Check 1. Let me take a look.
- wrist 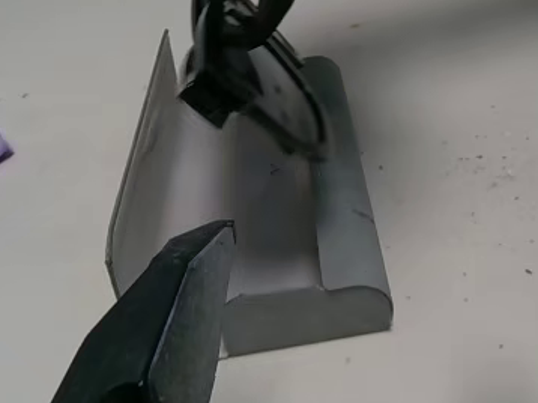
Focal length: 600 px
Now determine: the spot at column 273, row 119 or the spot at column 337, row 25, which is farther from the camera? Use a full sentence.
Of the pair the spot at column 273, row 119 and the spot at column 337, row 25, the one farther out is the spot at column 337, row 25.

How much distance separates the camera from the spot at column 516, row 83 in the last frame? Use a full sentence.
The spot at column 516, row 83 in the last frame is at a depth of 28.2 centimetres.

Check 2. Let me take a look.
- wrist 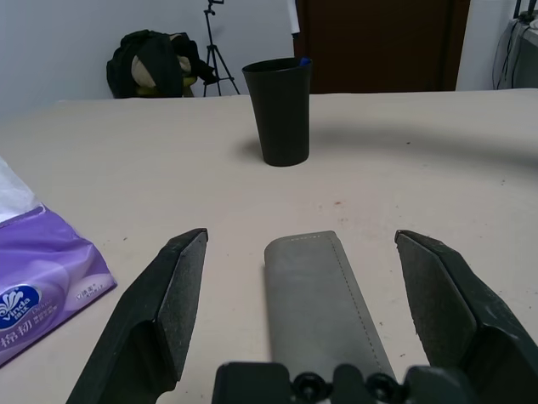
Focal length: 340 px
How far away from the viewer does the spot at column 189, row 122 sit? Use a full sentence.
The spot at column 189, row 122 sits 63.2 centimetres from the camera.

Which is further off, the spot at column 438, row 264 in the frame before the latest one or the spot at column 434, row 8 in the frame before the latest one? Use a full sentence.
Checking the spot at column 438, row 264 in the frame before the latest one against the spot at column 434, row 8 in the frame before the latest one, the farther from the camera turns out to be the spot at column 434, row 8 in the frame before the latest one.

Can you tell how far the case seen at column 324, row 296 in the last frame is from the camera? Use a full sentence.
The estimated depth of the case seen at column 324, row 296 in the last frame from the camera is 19.6 centimetres.

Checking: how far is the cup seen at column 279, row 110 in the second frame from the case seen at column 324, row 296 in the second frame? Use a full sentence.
The actual distance between the cup seen at column 279, row 110 in the second frame and the case seen at column 324, row 296 in the second frame is close to 23.8 centimetres.

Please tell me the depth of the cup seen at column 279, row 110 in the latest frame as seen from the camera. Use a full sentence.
The depth of the cup seen at column 279, row 110 in the latest frame is 37.3 centimetres.

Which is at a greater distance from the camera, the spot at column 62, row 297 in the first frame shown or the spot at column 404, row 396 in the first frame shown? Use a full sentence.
Of the spot at column 62, row 297 in the first frame shown and the spot at column 404, row 396 in the first frame shown, the more remote from the camera is the spot at column 62, row 297 in the first frame shown.

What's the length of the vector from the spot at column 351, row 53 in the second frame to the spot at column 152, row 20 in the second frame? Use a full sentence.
The distance from the spot at column 351, row 53 in the second frame to the spot at column 152, row 20 in the second frame is 117.4 centimetres.

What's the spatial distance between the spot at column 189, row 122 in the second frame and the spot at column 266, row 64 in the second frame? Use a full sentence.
The straight-line distance between the spot at column 189, row 122 in the second frame and the spot at column 266, row 64 in the second frame is 26.3 centimetres.

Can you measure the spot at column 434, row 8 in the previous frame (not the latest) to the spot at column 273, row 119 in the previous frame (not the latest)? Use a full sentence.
The spot at column 434, row 8 in the previous frame (not the latest) and the spot at column 273, row 119 in the previous frame (not the latest) sit about 23.2 centimetres from each other.

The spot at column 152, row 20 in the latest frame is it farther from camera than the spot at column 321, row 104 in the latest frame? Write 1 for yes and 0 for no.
1

